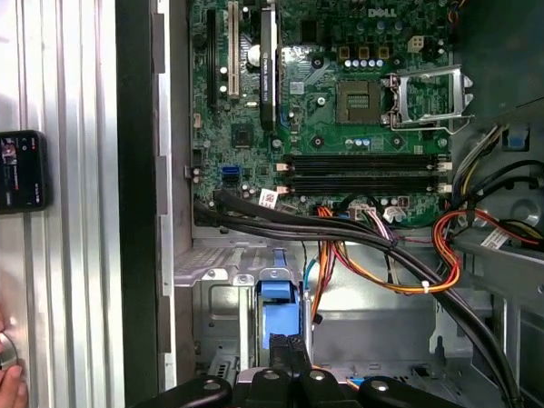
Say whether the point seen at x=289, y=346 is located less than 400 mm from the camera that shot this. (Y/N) Y.
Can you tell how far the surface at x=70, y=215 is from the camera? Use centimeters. 36.1 cm.
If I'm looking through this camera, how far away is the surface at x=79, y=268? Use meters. 0.363 m.
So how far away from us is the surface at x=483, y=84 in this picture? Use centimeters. 29.9 cm.
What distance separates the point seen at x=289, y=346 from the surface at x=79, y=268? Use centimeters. 29.1 cm.
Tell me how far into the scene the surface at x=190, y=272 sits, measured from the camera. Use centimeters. 22.6 cm.
